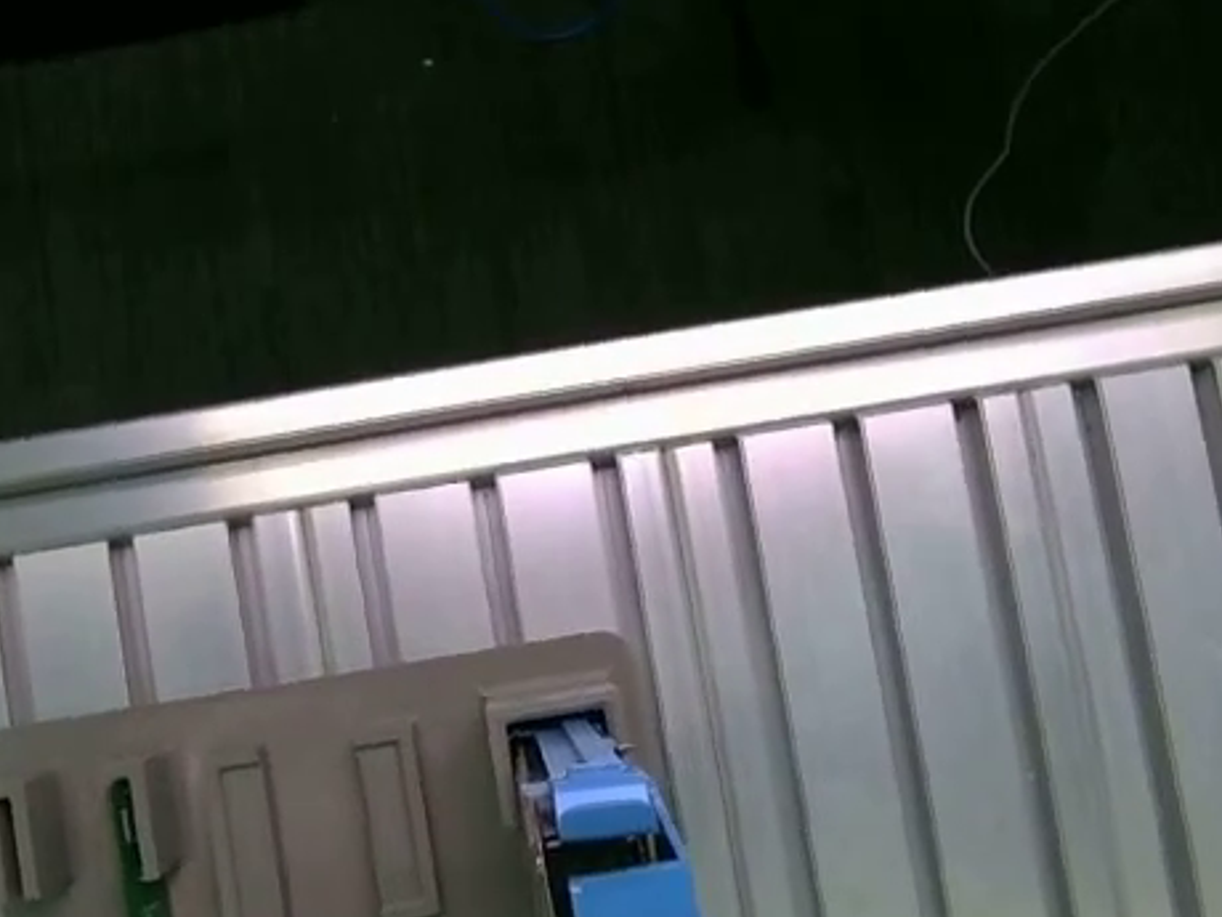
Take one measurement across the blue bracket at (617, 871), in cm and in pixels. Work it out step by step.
Actual size ≈ 2.2 cm
Edges: (566, 885), (684, 854)
Apparent size = √((684 - 566)² + (885 - 854)²) = 122 px
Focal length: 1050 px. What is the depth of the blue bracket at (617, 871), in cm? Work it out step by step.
Distance = focal length · actual size / apparent size = 1050 · 2.2 / 122 = 18.9 cm
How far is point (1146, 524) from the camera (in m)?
0.338
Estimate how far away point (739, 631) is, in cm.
33.7
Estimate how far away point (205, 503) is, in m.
0.339
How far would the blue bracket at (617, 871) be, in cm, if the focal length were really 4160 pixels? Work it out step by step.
Distance = focal length · actual size / apparent size = 4160 · 2.2 / 122 = 75.0 cm
